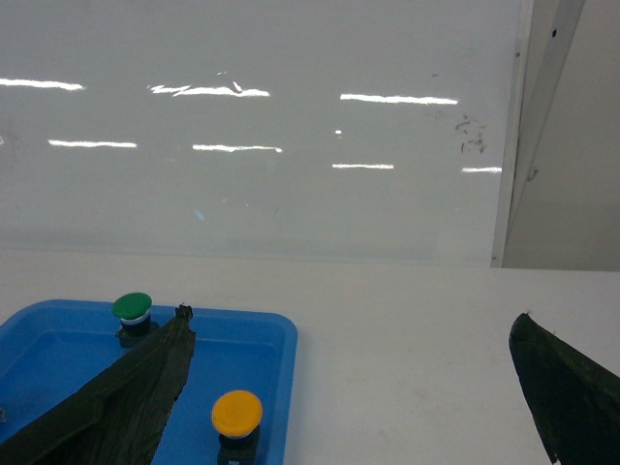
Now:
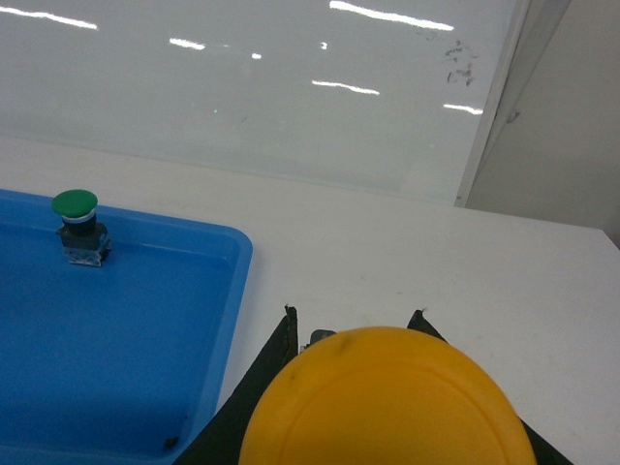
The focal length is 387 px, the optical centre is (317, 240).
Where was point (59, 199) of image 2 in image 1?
[118, 303]
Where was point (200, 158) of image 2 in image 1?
[238, 250]
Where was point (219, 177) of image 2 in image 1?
[257, 266]
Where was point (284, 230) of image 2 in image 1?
[325, 310]
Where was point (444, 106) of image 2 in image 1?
[462, 172]
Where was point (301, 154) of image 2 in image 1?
[332, 235]
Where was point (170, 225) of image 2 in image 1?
[218, 317]
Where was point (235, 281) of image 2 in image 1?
[285, 367]
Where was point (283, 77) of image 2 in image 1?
[308, 168]
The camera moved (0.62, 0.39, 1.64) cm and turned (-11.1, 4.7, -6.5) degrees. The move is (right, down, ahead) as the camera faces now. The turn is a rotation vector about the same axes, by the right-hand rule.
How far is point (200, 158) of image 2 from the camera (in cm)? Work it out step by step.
In image 1: (238, 250)
Lens distortion: small
Corrected for the turn = (238, 250) rotated by (11.1, -4.7, 6.5) degrees = (206, 163)
Shift in x = 206 − 200 = 6 px, too small to triangulate
Estimated depth ≈ 59.5 cm
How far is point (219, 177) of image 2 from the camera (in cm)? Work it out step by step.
In image 1: (257, 266)
Lens distortion: small
Corrected for the turn = (257, 266) rotated by (11.1, -4.7, 6.5) degrees = (225, 182)
Shift in x = 225 − 219 = 6 px, too small to triangulate
Estimated depth ≈ 56.8 cm
